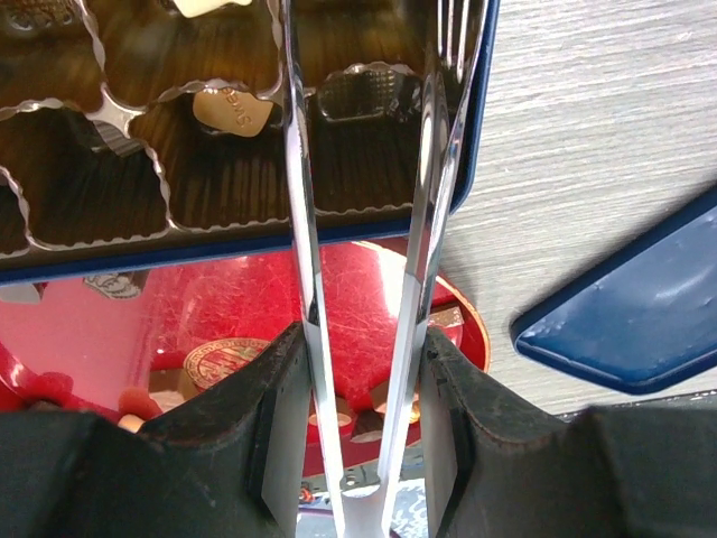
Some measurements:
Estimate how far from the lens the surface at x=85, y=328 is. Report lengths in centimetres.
26.5

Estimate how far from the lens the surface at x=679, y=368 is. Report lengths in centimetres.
38.1

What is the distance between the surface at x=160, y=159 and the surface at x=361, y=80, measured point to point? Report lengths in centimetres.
7.4

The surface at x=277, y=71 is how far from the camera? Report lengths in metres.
0.122

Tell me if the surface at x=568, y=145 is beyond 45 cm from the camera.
No

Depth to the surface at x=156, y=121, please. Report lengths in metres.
0.140

